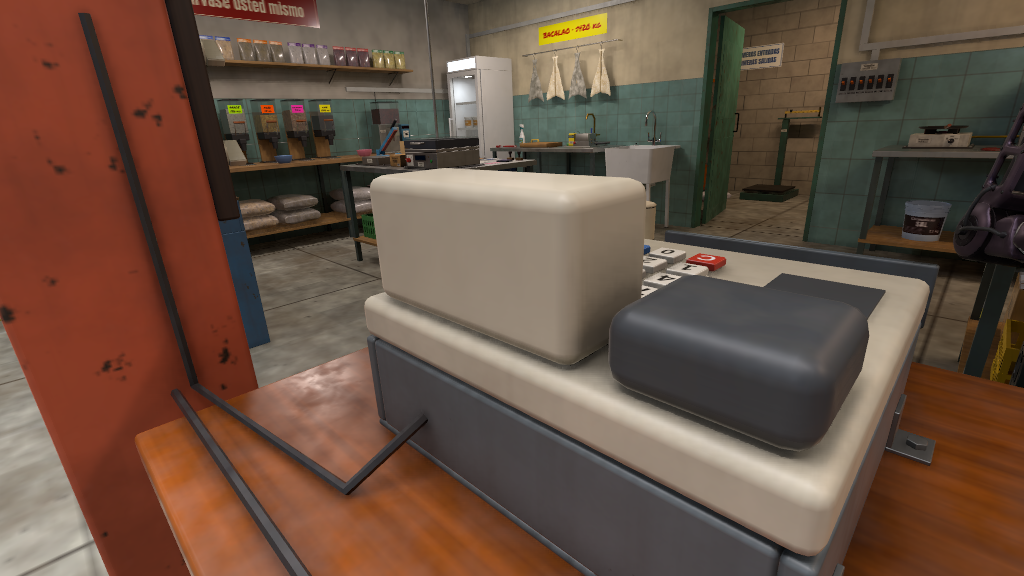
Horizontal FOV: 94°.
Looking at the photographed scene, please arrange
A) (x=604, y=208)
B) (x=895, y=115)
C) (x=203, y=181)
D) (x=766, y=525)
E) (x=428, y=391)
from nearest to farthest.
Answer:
(x=766, y=525) < (x=604, y=208) < (x=428, y=391) < (x=203, y=181) < (x=895, y=115)

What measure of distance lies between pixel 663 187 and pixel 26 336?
5.397 metres

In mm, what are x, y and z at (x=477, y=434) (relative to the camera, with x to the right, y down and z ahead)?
(-26, 111, 362)

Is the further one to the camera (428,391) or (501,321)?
(428,391)

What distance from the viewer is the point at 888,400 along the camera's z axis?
12.80 inches

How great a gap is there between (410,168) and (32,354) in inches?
125.18

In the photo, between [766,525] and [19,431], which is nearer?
[766,525]

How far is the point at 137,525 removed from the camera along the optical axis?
1.852ft

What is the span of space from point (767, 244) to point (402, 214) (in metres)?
0.596

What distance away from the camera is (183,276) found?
0.547 m

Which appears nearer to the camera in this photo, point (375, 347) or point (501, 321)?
point (501, 321)

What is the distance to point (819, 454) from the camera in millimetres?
216

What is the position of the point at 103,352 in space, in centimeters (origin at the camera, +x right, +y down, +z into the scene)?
(-43.6, 6.9, 50.9)

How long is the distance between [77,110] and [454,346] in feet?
1.454

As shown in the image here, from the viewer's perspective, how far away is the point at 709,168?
5.060m

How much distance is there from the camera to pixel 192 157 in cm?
53.0

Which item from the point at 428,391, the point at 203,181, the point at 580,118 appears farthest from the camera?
the point at 580,118

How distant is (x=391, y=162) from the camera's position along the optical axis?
12.381 feet

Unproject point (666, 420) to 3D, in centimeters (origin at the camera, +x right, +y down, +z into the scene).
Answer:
(8.0, 6.8, 24.5)

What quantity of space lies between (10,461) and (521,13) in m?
6.220

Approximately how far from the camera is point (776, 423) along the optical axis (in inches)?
8.19

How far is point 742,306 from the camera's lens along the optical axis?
25.4 cm

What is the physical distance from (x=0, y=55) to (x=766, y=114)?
809.0cm
